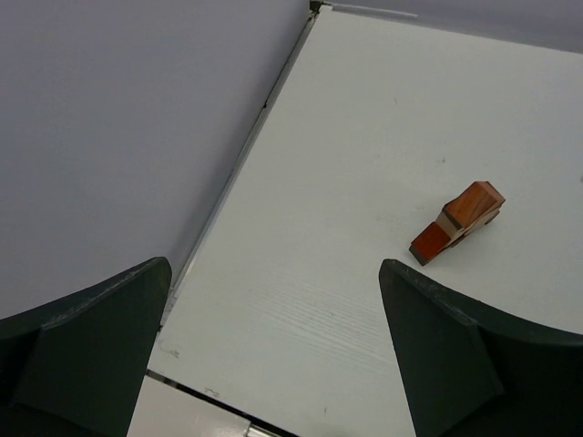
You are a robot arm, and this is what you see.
Q: For point [204, 111] and point [141, 181], whose distance to the camera is larger?
A: point [204, 111]
Q: Now find how far point [261, 411] is from point [504, 404]. Measure in inches. A rough figure will do.
A: 15 in
Q: Along the viewing direction, how far away is point [261, 411] (inches)? A rough figure will do.
A: 16 in
Q: Can you measure point [204, 111] to point [511, 237] (inches)? A rough figure will do.
A: 18 in
Q: Tell me the distance from the viewpoint to point [511, 237]. Measure in inches. A rough figure will do.
A: 18 in
Q: Report the depth value at point [383, 254]. Measure in inches. A rough figure will do.
A: 18 in
Q: depth of point [343, 25]
Measure in inches. A rough figure will do.
A: 26 in
